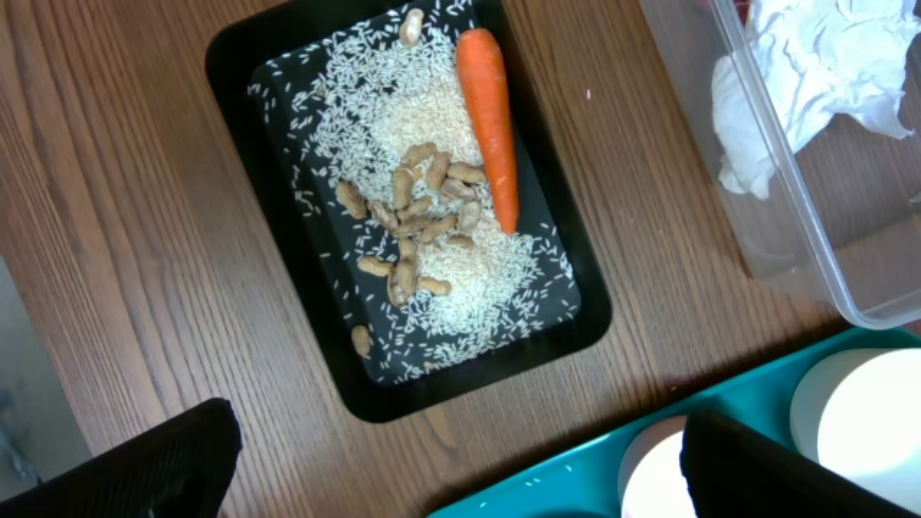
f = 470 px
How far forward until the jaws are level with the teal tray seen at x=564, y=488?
167 mm
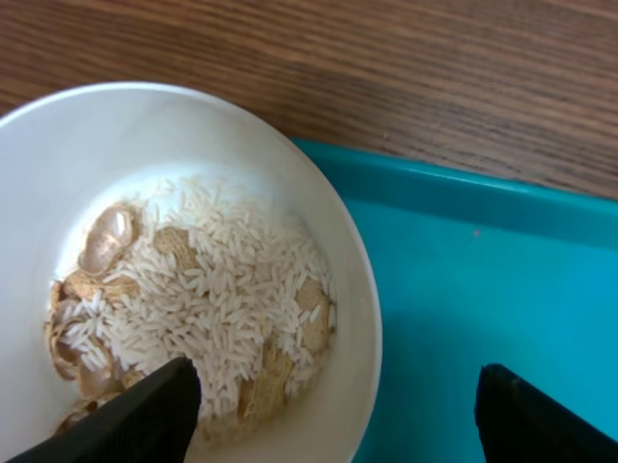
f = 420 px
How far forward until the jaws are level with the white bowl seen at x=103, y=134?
41 mm
